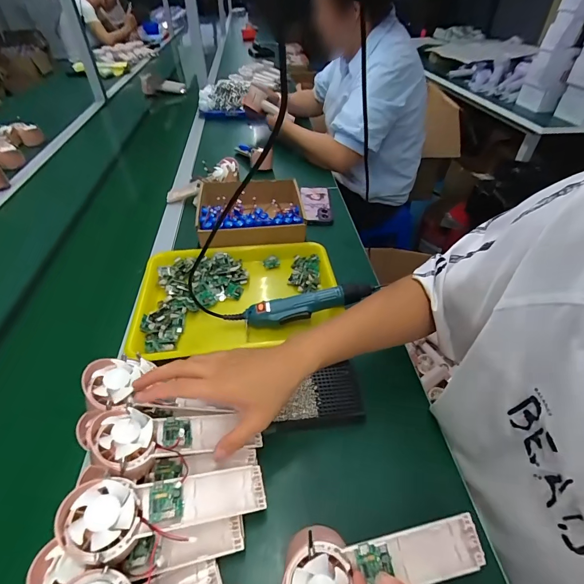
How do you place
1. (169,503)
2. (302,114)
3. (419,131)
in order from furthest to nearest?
(302,114), (419,131), (169,503)

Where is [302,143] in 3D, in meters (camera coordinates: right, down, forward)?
(0.031, -0.426, 0.965)

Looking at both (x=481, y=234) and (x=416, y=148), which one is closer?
(x=481, y=234)

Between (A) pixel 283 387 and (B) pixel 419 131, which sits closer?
(A) pixel 283 387

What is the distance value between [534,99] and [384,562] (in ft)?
5.477

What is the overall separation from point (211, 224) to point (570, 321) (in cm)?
56.2

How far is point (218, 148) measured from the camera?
1.242 m

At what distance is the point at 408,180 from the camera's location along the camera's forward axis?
3.759ft

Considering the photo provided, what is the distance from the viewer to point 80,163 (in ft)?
4.327

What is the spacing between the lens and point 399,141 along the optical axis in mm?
1033

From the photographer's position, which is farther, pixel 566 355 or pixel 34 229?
pixel 34 229

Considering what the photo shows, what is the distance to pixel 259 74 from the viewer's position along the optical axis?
1.609 metres

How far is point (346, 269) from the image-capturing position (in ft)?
2.545

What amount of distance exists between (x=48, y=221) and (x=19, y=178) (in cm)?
34.6

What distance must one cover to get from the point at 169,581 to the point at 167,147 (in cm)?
156.0

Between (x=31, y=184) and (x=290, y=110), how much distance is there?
948 millimetres

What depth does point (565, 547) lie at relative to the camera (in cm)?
24.9

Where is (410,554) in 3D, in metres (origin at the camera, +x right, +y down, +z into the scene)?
(0.107, 0.236, 0.303)

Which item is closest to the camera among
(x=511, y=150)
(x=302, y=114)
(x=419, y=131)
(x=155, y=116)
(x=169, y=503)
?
(x=169, y=503)

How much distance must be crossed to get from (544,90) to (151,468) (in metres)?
1.735

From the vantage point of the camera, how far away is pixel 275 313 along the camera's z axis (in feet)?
1.732

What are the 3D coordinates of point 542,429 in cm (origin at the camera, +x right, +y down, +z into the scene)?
(20.1, 11.1, 27.1)

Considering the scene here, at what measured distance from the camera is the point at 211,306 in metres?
0.573
